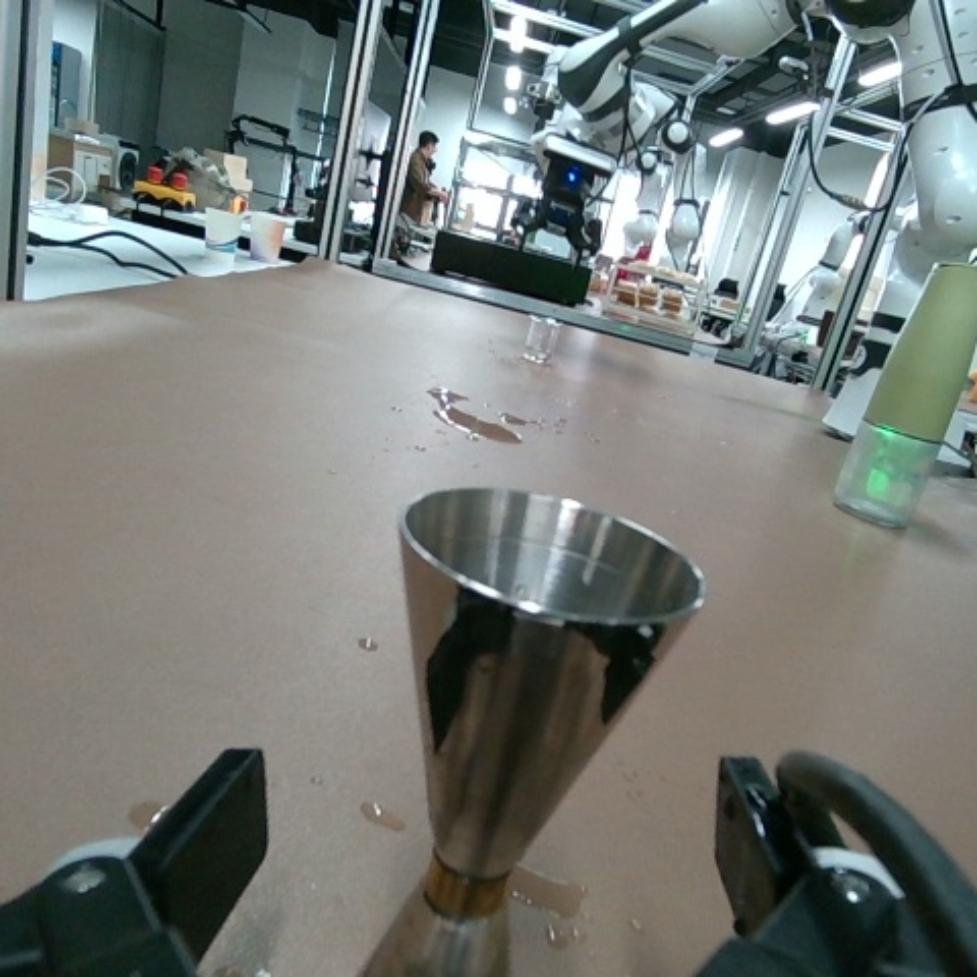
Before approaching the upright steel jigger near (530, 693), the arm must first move 0.9 cm to the right and 4.1 cm up.
